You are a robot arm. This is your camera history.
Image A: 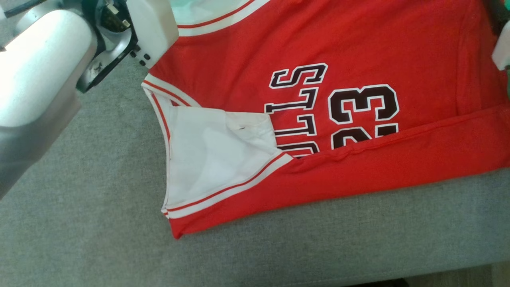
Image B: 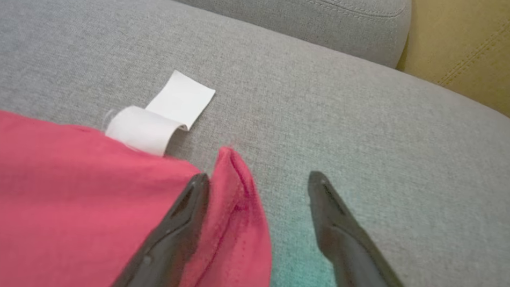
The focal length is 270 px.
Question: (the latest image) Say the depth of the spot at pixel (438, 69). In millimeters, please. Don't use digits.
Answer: three hundred twenty-two millimetres

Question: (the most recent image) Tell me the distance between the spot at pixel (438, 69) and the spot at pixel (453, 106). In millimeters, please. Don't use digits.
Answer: one hundred forty-two millimetres

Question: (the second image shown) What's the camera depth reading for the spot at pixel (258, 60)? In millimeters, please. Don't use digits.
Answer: one hundred seventy-six millimetres

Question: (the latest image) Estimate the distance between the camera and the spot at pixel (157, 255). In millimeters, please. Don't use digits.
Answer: sixty-seven millimetres

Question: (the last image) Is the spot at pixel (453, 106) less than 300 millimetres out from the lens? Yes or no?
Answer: yes

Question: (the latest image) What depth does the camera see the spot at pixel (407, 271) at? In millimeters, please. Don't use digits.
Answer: one hundred eighteen millimetres

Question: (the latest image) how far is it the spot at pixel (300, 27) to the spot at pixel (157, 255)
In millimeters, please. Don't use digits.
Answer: two hundred ninety-seven millimetres

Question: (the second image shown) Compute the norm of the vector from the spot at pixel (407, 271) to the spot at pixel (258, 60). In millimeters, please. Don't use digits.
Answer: one hundred forty-five millimetres

